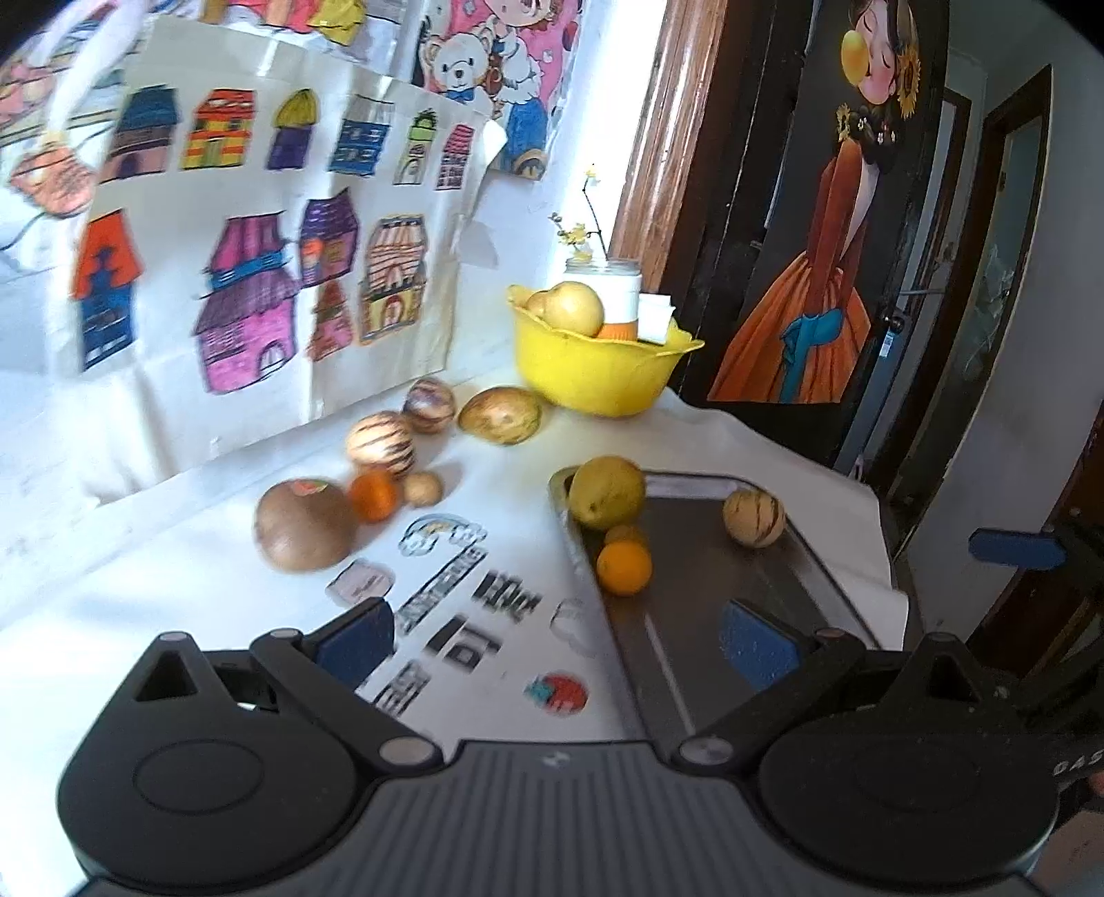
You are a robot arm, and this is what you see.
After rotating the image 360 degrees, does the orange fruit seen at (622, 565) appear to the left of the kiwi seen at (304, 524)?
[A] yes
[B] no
B
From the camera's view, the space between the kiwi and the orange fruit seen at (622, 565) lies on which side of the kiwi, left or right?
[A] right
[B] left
A
